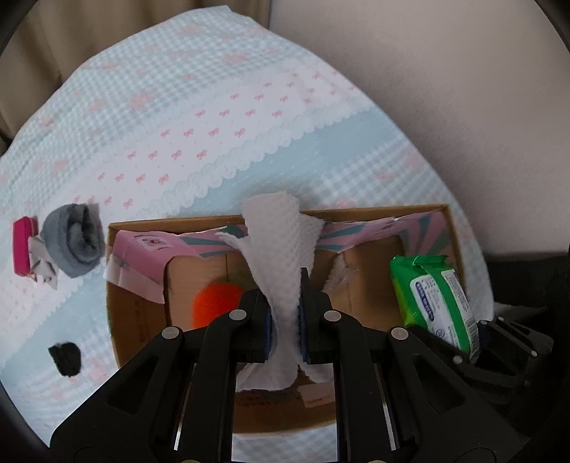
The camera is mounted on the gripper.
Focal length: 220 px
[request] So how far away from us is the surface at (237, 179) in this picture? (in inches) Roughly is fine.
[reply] 11 inches
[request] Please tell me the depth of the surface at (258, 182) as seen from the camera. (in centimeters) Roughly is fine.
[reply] 29 centimeters
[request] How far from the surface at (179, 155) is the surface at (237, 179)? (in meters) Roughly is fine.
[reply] 0.10 meters
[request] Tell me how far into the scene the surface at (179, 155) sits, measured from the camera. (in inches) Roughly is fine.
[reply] 11 inches
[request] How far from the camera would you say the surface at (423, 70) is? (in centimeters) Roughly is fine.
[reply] 30 centimeters
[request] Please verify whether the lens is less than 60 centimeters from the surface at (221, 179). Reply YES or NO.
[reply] YES
